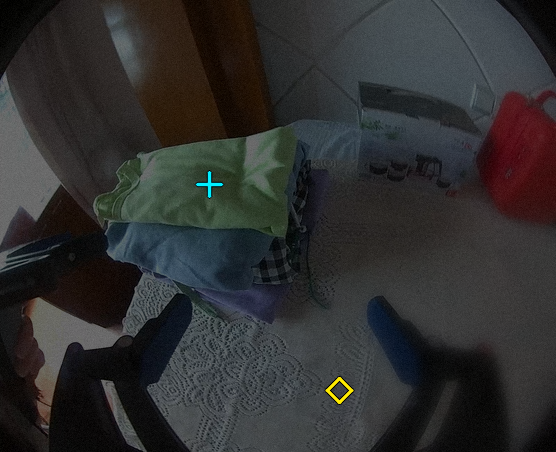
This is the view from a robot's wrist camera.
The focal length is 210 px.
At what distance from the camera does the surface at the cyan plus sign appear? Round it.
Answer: 0.21 meters from the camera.
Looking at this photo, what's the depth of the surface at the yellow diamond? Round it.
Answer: The camera is 0.18 meters from the surface at the yellow diamond.
